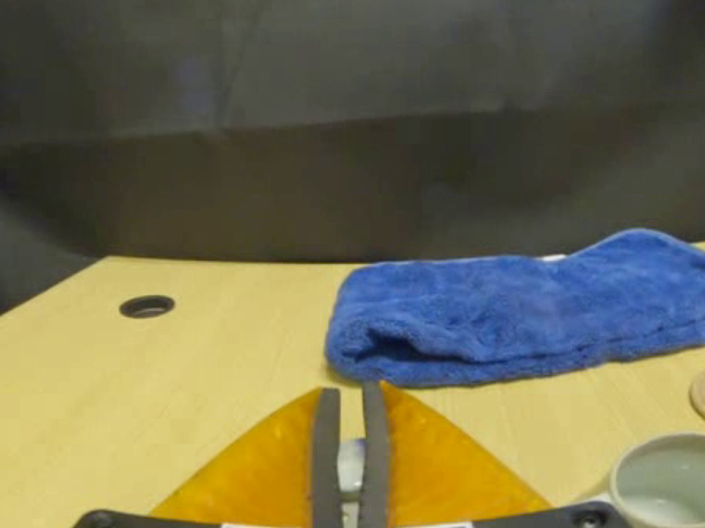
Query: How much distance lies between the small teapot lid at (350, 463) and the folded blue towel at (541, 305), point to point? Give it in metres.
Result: I get 0.317 m.
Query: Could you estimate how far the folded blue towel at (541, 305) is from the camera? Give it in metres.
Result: Somewhere near 0.388 m.
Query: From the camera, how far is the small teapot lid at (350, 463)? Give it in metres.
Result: The depth is 0.111 m.
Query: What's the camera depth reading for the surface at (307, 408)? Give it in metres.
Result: The camera is 0.131 m from the surface at (307, 408).
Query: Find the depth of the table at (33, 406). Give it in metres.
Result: About 0.298 m.
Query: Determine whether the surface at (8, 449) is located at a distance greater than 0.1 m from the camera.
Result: yes
